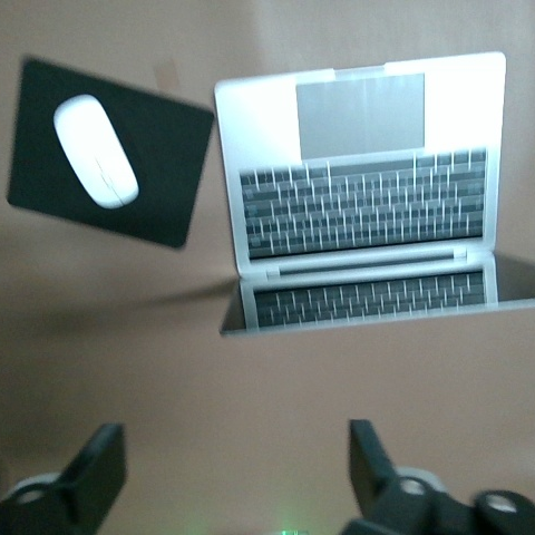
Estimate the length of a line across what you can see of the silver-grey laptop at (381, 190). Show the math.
True size ~ 29.9 cm
Opposite edges: (230, 206), (497, 178)
Size in pixels = sqrt((497 - 230)**2 + (206 - 178)**2) = 268 px
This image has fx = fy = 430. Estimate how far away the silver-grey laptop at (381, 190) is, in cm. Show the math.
Depth = focal length * true size / size in pixels = 430 * 29.9 / 268 = 48.0 cm
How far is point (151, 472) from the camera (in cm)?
59.4
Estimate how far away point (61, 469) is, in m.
0.591
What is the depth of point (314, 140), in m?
0.462
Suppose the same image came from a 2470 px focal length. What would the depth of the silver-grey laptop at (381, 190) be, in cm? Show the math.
Depth = focal length * true size / size in pixels = 2470 * 29.9 / 268 = 275.6 cm
